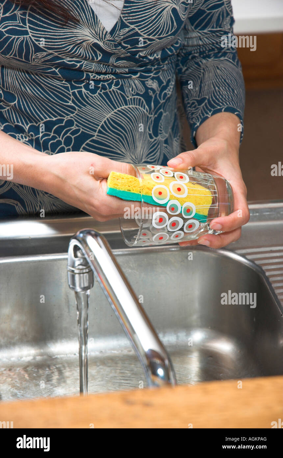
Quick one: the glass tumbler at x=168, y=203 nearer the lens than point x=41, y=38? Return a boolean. True
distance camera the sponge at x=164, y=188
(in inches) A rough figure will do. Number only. 29
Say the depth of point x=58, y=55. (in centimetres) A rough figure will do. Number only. 89
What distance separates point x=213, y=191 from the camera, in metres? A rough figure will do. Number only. 0.80
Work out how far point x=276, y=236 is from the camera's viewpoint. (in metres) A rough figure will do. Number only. 0.97
